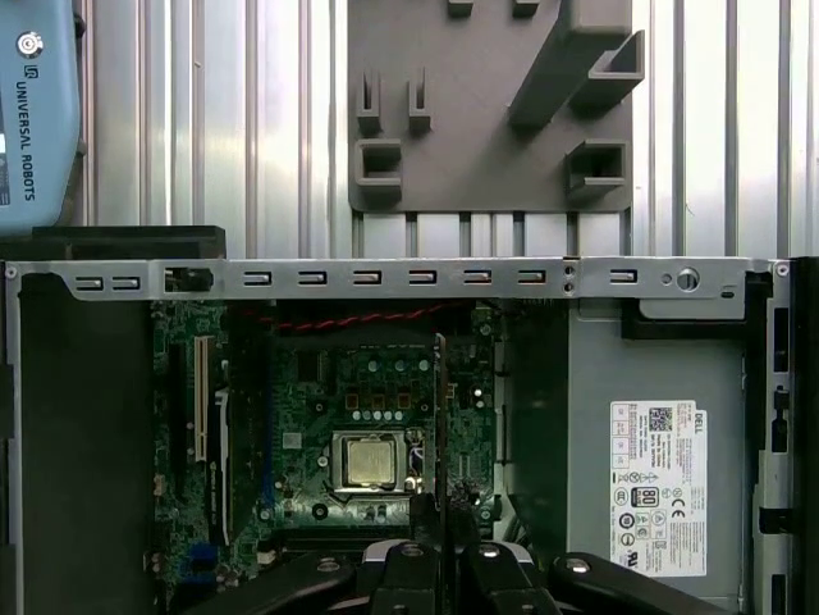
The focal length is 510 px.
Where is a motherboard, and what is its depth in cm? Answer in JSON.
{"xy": [294, 428], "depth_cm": 36.0}
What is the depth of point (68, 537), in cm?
27.2
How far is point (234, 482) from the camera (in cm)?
29.3
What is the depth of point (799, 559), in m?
0.21
